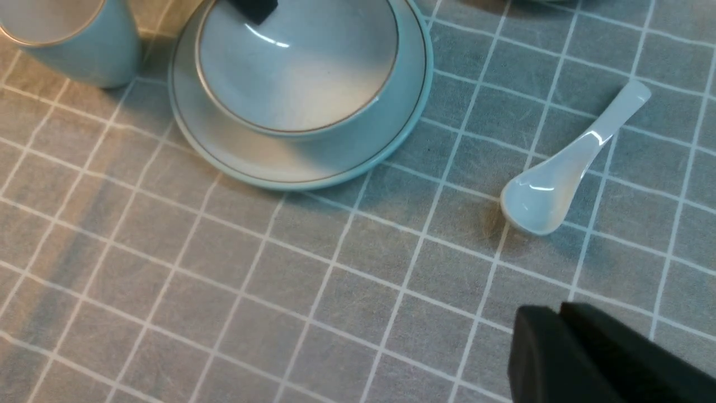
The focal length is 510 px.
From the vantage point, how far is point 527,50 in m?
0.362

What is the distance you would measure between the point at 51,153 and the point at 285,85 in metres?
0.181

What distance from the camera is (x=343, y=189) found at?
34.2cm

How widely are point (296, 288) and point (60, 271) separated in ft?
0.525

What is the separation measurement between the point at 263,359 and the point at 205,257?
3.03 inches

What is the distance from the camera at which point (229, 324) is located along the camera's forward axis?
322 millimetres

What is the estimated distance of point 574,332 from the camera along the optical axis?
97 mm

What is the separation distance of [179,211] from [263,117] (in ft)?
0.291

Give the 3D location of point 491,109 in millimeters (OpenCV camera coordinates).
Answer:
(86, -70, 351)

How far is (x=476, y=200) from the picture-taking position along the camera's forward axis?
0.334m

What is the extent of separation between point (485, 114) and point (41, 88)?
1.077 feet

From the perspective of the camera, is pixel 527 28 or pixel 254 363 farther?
pixel 527 28

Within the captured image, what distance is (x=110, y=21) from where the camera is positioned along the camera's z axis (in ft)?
1.069

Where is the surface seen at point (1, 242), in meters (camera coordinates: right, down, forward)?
(-0.251, 0.022, 0.348)

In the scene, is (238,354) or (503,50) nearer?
(238,354)

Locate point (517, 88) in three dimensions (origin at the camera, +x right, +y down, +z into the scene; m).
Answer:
(0.104, -0.086, 0.354)

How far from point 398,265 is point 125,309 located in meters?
0.179

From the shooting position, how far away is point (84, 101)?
0.375 metres

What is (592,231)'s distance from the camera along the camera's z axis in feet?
1.060

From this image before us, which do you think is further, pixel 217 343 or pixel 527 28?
pixel 527 28

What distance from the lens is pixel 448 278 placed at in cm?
31.9
